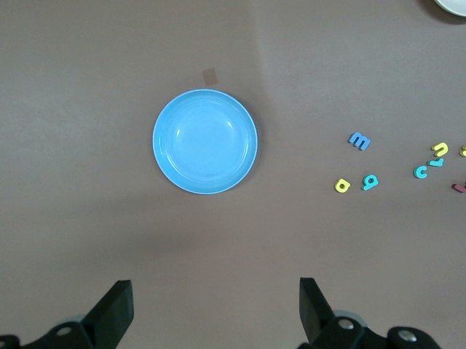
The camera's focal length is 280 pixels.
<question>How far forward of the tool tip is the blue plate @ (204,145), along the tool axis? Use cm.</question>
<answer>39.7cm</answer>
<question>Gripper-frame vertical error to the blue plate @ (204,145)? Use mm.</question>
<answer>91mm up</answer>
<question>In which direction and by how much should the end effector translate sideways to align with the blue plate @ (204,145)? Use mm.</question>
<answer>50mm left</answer>
